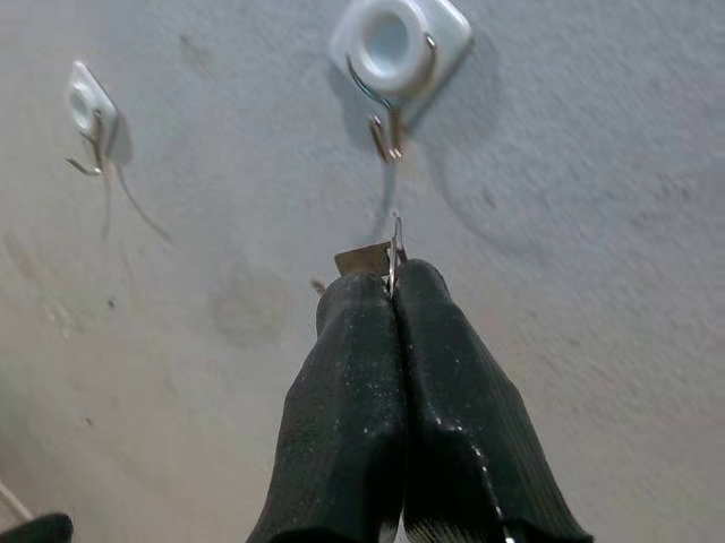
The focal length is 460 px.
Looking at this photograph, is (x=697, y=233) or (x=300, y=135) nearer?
(x=697, y=233)

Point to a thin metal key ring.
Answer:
[394, 252]

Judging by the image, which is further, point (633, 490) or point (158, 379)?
point (158, 379)

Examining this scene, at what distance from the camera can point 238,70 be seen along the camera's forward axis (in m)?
0.215

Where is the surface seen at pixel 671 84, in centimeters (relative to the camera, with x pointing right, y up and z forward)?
(8.7, 5.0, 12.8)

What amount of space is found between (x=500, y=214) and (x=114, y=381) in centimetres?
40.5

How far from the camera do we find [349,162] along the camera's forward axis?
0.648 feet

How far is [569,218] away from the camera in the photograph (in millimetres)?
157

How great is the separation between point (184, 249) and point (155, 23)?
127 millimetres

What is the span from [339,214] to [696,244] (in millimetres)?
134

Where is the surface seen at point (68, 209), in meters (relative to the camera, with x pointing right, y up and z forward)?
(-0.230, 0.041, 0.356)

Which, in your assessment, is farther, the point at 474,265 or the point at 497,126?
the point at 474,265

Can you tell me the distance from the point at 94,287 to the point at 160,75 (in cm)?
21.4

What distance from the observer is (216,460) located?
359 millimetres

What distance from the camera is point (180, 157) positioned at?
0.858ft

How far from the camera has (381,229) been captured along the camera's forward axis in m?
0.201

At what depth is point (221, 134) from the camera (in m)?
0.237

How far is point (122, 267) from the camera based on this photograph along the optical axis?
0.338m
